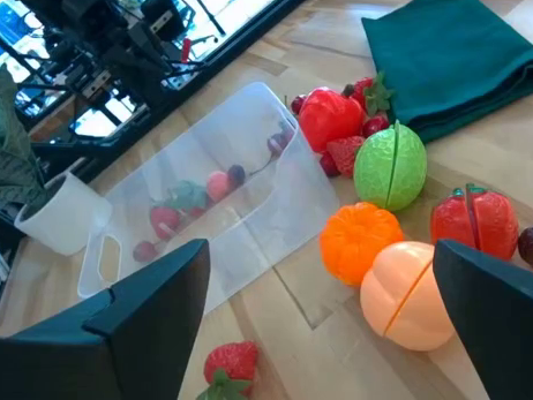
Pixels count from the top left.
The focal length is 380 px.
### For a person standing opposite the camera and facing it, which side of the orange ball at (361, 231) is the red strawberry at (231, 363) on from their point of view, right or left?
right

### If a laser dot intended for the orange ball fell on the red strawberry at (231, 363), would the dot be off to the left or right of where it should be?
left

### If the photo were a map with north at the top, would the red strawberry at (231, 363) be south of the orange ball?
yes

